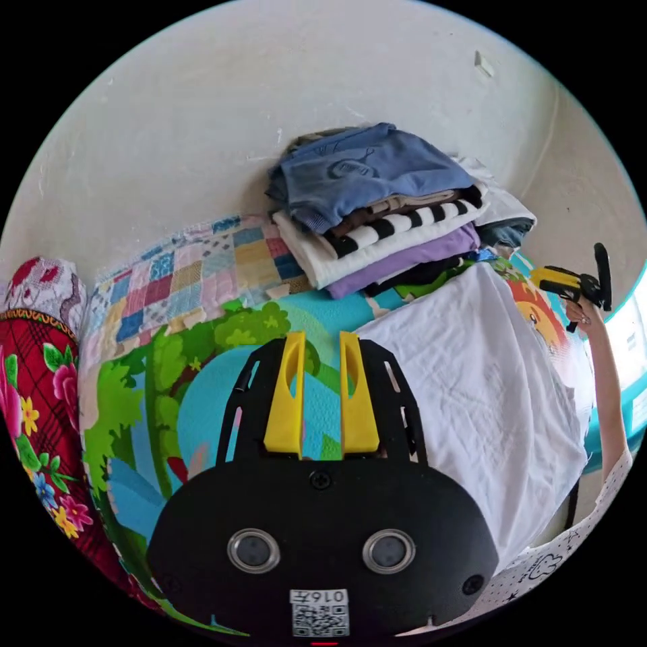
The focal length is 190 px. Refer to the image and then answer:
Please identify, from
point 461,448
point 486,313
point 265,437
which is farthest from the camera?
point 486,313

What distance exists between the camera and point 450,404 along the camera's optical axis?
20.8cm

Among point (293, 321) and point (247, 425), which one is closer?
point (247, 425)

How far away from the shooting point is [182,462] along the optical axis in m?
0.164

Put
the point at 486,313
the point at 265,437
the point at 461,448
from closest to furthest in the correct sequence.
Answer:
the point at 265,437, the point at 461,448, the point at 486,313

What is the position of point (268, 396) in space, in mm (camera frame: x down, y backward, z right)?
(29, -77, -26)

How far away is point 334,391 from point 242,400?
17.2cm

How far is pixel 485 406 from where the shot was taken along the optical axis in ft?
0.665

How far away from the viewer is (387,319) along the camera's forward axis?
0.864ft

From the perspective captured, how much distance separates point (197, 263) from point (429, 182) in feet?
1.582

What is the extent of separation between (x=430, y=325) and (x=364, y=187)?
8.58 inches

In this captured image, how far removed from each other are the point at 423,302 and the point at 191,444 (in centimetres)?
39.2

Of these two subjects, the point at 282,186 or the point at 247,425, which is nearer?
the point at 247,425

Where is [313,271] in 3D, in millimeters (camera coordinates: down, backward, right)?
(-78, -249, -18)

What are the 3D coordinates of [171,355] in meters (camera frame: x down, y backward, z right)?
(0.042, -0.234, -0.245)

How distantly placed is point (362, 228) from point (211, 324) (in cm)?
27.3

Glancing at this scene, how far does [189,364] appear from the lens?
23.1 centimetres

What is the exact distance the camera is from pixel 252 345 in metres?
0.255

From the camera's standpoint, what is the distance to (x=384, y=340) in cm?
24.6

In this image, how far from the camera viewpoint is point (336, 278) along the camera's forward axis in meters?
0.261

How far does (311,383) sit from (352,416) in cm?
17.1

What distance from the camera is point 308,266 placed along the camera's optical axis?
0.258 meters

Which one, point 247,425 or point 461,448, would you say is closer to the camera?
point 247,425
